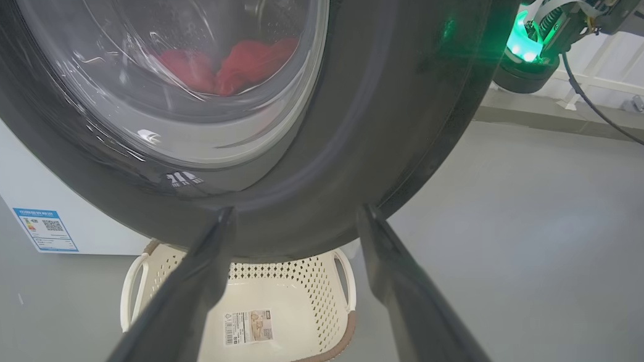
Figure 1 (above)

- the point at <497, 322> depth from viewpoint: 58.0 cm
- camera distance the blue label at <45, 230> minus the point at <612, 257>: -33.8 cm
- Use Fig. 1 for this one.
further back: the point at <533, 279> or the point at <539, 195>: The point at <539, 195>
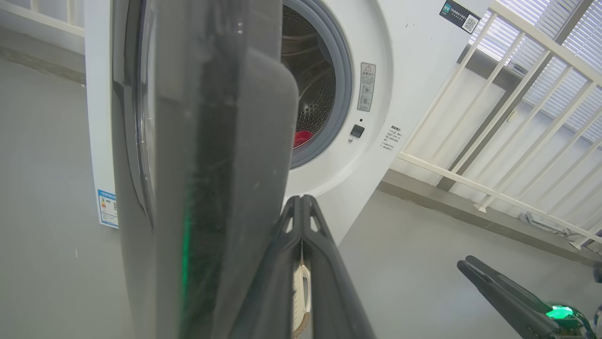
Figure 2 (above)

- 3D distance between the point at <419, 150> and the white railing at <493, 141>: 39.5 cm
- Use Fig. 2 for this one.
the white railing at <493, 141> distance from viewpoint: 127.6 cm
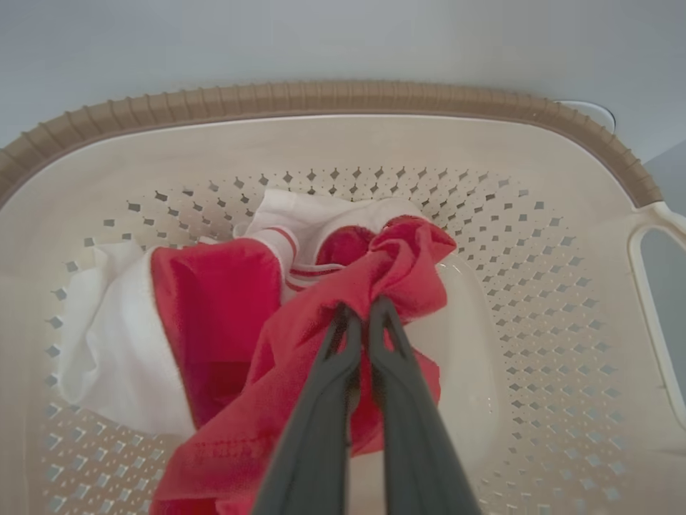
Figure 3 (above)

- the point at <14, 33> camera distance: 11.2 cm
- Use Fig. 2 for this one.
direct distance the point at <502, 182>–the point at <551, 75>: 62.1 cm
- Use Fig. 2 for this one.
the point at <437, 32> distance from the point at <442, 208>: 128.4 cm
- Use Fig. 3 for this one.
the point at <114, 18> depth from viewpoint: 11.0 cm
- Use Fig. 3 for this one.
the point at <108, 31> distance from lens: 11.4 cm
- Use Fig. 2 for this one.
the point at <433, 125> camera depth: 131.0 cm
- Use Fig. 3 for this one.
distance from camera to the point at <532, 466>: 17.6 cm
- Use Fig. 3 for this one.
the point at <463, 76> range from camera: 14.6 cm
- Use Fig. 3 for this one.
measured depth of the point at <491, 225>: 19.6 cm
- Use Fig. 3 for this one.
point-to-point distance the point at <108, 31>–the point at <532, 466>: 26.2 cm
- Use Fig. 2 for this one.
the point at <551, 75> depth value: 105.1 cm
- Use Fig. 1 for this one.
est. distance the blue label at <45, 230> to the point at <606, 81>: 192.6 cm
